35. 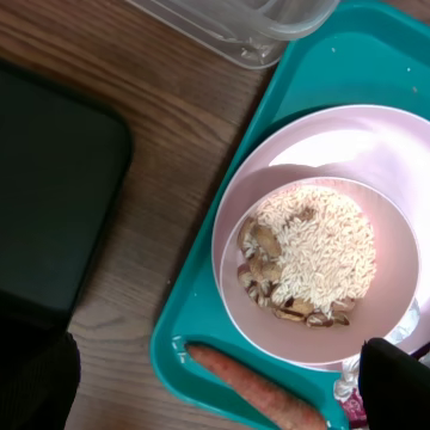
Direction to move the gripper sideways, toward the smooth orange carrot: right.
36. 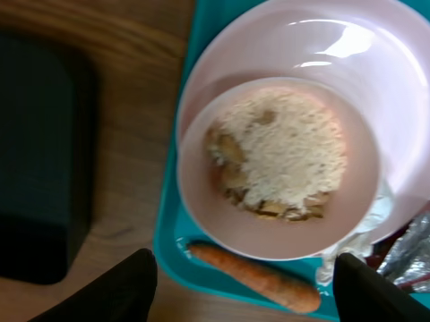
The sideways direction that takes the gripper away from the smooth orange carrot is left.
